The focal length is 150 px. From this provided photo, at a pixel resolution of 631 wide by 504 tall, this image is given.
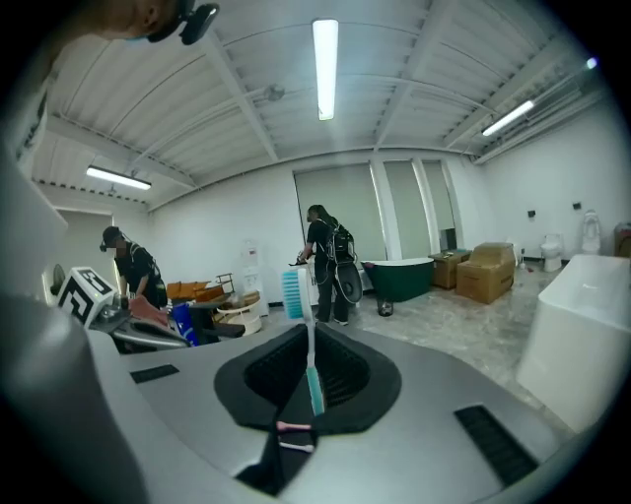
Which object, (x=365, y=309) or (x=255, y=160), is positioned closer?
(x=365, y=309)

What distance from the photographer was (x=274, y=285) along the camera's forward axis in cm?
266.4

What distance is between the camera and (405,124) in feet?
6.289

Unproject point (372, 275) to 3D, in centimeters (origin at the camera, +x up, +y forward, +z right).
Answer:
(-38.6, 208.9, 86.4)

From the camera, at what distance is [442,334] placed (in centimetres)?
107.3

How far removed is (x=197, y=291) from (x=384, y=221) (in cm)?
351.0

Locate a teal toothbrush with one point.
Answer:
[314,379]

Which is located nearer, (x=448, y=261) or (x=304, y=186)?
(x=448, y=261)

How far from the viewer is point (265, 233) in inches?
105.95

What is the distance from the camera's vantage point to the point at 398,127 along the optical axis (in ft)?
6.618

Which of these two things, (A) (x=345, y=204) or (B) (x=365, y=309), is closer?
(B) (x=365, y=309)

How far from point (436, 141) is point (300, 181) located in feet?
10.130

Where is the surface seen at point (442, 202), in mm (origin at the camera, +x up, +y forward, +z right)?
(1034, 2617, 2850)

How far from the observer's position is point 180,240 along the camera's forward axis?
2759 millimetres

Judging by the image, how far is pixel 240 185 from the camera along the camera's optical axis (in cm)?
270.2

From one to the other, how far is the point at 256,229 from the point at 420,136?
3789mm

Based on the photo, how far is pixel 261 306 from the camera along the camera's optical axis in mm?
2288

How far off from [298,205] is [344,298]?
6.090 ft
